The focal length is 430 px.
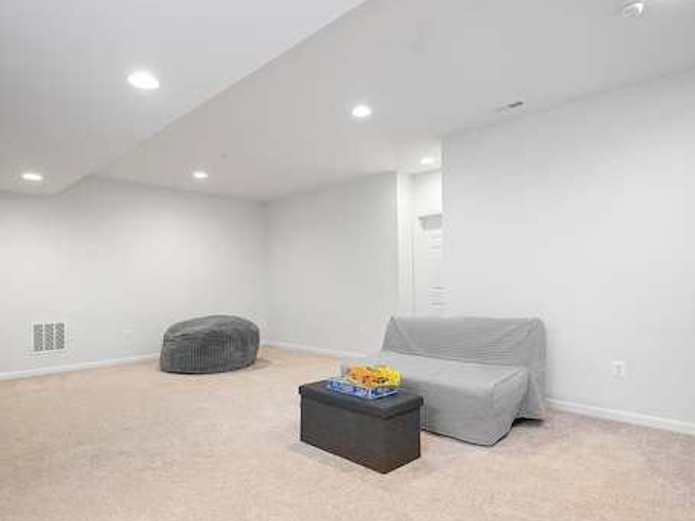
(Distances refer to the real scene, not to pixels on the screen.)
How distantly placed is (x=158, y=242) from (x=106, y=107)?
12.3 feet

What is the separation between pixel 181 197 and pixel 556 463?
5.83 meters

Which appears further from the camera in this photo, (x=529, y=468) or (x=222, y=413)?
(x=222, y=413)

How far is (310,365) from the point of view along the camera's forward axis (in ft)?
18.1

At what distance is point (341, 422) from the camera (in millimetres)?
2644

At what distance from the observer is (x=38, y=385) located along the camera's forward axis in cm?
455

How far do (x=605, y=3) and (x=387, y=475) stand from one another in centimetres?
276

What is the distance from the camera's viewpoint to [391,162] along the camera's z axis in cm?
532

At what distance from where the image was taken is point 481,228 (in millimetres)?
4119

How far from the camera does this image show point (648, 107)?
3319 millimetres

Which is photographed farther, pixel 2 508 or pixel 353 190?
pixel 353 190

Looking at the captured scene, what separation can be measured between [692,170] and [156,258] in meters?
6.03

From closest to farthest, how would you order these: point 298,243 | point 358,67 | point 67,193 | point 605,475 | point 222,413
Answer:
1. point 605,475
2. point 358,67
3. point 222,413
4. point 67,193
5. point 298,243

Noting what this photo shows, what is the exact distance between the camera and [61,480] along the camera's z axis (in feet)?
7.62

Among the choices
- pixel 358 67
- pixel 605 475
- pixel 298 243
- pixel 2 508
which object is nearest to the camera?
pixel 2 508

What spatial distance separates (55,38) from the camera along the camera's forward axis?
2.01 meters

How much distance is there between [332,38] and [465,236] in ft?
7.53

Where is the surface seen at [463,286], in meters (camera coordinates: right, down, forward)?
(1.10, 0.26, 4.21)

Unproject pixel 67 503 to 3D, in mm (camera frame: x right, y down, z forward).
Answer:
(-1409, 1224, 2075)

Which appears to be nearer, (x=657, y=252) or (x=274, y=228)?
(x=657, y=252)

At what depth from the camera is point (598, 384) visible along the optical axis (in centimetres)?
344

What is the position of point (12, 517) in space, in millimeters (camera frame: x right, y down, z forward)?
(-1588, 1218, 1940)

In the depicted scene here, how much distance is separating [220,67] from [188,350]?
3.71m
